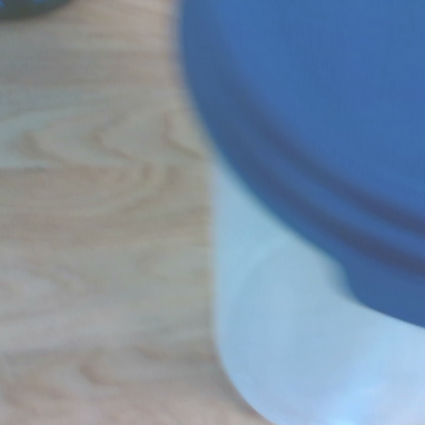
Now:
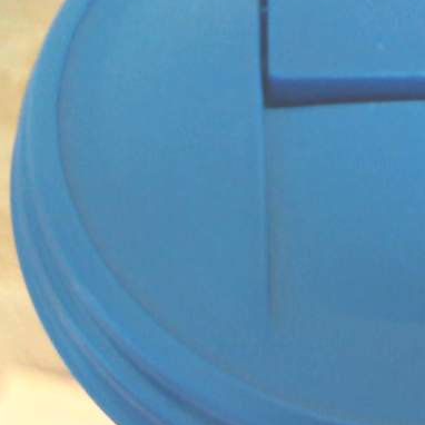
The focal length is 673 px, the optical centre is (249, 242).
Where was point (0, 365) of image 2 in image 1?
out of view
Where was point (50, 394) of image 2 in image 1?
out of view
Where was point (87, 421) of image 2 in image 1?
out of view
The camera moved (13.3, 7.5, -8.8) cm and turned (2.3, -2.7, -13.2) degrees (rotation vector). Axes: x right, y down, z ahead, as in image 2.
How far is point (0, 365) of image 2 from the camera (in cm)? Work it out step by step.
In image 1: out of view, so can't triangulate
Depth by eye ~ 36.1 cm
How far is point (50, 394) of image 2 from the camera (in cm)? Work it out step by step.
In image 1: out of view, so can't triangulate
Depth by eye ~ 35.8 cm
